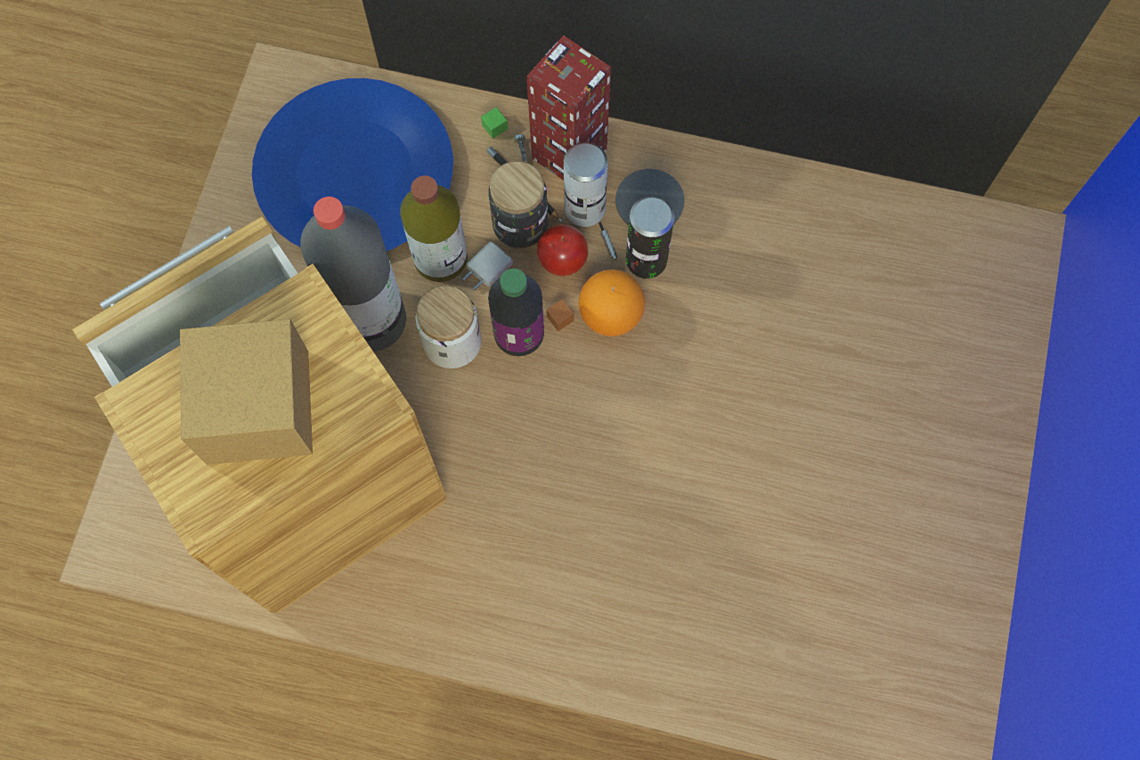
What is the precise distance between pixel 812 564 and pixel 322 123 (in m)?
0.847

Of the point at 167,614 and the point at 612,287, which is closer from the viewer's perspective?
the point at 612,287

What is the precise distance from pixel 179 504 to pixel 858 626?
0.782 metres

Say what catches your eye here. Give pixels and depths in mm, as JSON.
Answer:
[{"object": "bottle", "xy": [434, 230], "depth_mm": 1549}, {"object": "block", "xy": [494, 123], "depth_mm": 1726}]

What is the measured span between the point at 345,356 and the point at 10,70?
160.7cm

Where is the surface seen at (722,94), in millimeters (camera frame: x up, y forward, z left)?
(488, 2265, -261)

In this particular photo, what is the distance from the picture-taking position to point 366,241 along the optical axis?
142.3 centimetres

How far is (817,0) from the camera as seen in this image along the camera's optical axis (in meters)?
1.963

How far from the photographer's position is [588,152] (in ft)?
5.216

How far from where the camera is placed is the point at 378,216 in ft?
5.599

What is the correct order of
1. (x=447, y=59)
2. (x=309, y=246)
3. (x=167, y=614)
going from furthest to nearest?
(x=447, y=59), (x=167, y=614), (x=309, y=246)

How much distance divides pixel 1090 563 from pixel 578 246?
2.276 ft

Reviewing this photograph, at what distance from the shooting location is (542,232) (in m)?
1.683

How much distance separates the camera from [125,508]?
1588 mm

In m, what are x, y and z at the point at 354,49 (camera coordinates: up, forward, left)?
(0.633, 2.536, 0.411)

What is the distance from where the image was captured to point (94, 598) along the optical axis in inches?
86.62

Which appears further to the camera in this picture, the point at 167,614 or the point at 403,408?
the point at 167,614

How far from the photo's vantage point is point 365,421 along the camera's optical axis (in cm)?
125.8
